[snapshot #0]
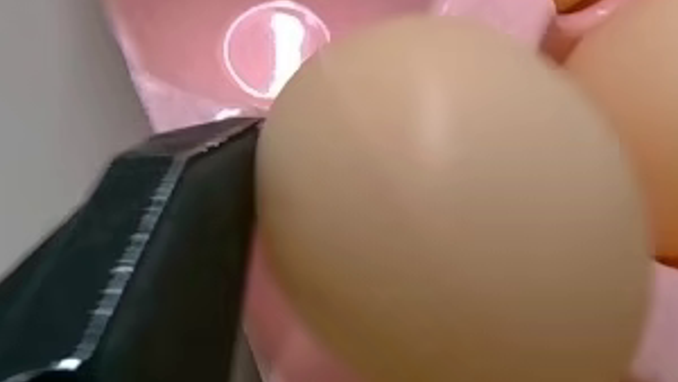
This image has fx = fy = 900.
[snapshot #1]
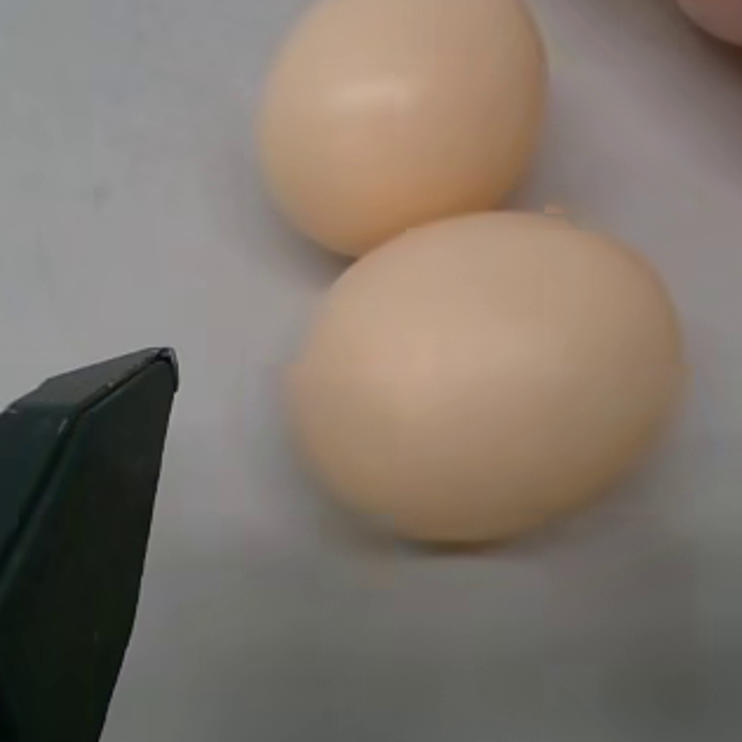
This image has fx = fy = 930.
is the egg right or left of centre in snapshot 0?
right
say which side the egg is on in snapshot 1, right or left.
right
